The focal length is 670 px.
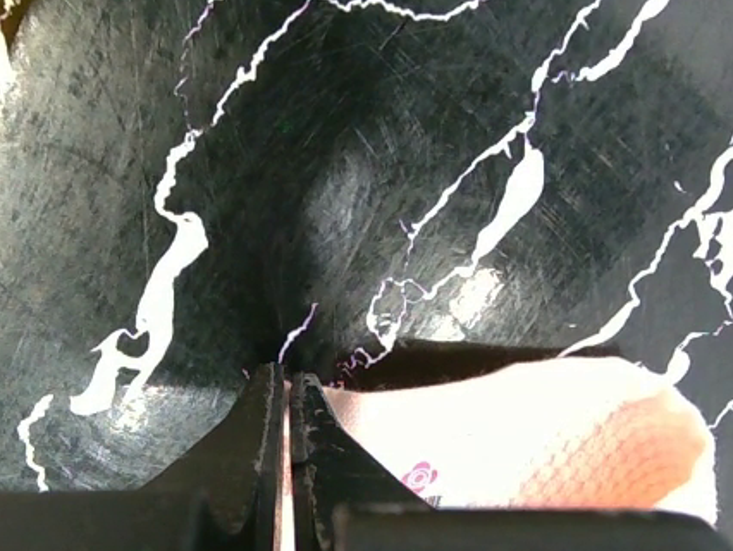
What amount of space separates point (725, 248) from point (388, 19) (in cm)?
10.0

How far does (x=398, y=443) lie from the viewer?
16.0 centimetres

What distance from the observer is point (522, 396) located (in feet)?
0.540

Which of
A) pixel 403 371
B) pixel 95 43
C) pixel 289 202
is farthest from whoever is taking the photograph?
pixel 403 371

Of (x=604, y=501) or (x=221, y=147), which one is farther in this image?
(x=604, y=501)

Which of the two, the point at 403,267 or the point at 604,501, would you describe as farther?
the point at 604,501

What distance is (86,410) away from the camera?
0.142m

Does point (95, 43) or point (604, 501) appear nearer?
point (95, 43)

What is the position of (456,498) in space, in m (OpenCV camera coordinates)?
(0.023, 0.057, 0.171)

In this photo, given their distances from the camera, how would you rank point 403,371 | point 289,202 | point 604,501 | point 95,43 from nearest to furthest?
point 95,43, point 289,202, point 403,371, point 604,501

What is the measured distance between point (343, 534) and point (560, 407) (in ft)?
0.475

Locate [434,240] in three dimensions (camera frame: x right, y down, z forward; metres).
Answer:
(0.014, -0.008, 0.149)

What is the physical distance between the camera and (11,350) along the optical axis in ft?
0.435

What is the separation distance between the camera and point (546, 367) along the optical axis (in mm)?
165

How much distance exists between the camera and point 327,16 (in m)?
0.126

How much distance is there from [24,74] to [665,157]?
0.437 feet

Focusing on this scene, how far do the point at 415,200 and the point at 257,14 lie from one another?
0.049 meters

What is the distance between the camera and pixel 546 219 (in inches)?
6.06

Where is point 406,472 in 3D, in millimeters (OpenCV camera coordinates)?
(10, 48, 164)

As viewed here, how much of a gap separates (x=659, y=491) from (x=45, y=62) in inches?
7.00

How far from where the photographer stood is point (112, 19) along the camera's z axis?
0.381ft

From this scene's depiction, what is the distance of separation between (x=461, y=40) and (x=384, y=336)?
64mm

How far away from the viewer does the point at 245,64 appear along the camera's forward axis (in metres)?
0.125
